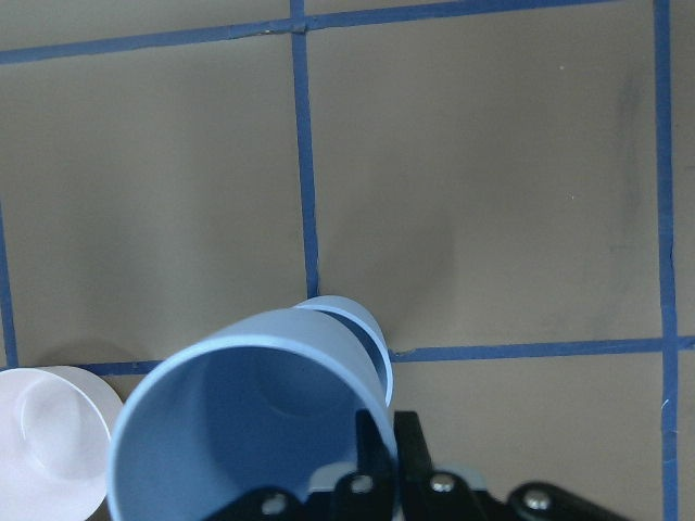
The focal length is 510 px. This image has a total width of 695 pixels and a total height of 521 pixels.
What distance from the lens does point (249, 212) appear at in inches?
14.39

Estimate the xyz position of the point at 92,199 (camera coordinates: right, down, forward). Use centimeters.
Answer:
(-19.1, -4.6, 37.5)

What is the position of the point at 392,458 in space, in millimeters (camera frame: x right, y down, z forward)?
(11, 50, 129)

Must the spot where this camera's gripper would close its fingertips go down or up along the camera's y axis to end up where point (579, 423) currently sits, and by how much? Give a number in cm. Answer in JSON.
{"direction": "down", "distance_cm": 5.8}

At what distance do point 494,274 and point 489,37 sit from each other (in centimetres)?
16.1

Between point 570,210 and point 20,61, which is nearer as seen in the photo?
point 570,210

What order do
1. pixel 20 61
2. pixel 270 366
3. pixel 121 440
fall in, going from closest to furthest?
1. pixel 121 440
2. pixel 270 366
3. pixel 20 61

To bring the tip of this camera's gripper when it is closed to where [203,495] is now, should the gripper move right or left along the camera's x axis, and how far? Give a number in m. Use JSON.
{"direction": "left", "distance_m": 0.062}

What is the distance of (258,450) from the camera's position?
207 millimetres

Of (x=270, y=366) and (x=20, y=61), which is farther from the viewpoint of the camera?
(x=20, y=61)

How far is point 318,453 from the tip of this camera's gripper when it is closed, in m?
0.063

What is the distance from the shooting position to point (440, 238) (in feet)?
1.165

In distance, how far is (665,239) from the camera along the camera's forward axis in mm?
342

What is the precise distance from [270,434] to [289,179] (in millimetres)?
195

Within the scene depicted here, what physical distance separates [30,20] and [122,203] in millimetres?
150

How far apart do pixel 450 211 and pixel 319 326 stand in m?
0.196

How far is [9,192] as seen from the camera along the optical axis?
0.380 m

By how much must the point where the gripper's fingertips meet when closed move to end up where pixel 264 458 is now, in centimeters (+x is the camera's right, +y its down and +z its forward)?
(-4.6, 2.3, 4.5)

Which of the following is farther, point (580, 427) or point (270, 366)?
point (580, 427)

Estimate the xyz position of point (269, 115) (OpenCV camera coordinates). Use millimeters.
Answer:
(-57, -103, 358)

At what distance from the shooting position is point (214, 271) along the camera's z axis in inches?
14.61

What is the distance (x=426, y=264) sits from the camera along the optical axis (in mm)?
358

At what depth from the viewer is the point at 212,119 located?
0.362 metres

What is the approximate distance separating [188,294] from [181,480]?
22.1 centimetres

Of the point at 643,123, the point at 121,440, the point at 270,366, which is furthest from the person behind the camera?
the point at 643,123

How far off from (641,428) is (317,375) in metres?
0.259

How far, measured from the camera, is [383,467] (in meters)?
0.124
